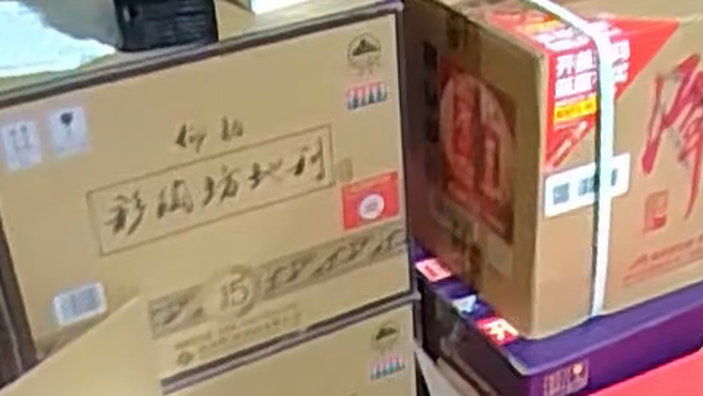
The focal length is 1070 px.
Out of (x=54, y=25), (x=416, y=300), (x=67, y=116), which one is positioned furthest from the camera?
(x=416, y=300)

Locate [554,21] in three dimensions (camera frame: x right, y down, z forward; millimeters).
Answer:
(175, -152, 910)

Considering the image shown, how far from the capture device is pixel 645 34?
2.950 ft

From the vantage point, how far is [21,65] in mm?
879

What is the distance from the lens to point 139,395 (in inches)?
38.40

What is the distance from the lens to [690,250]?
1.037 meters

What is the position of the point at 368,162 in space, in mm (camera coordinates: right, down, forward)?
(16, -33, 1007)

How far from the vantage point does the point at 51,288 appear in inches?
35.16

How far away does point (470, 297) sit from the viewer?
3.491 ft

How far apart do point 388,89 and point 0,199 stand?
353 millimetres

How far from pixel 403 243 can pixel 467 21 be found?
242 millimetres

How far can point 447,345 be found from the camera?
1.089 m

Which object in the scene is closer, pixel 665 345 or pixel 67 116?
pixel 67 116

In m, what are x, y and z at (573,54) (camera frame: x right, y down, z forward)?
(0.185, -0.119, 0.879)

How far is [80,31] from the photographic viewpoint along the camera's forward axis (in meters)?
0.916

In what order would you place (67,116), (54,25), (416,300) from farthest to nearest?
(416,300) → (54,25) → (67,116)

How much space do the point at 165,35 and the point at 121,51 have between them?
3.7 cm

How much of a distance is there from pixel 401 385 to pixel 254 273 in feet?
0.816

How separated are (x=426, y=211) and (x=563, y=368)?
235mm

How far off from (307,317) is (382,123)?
0.206 meters

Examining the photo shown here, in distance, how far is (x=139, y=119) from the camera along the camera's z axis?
0.883m

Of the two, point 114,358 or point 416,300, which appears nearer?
point 114,358
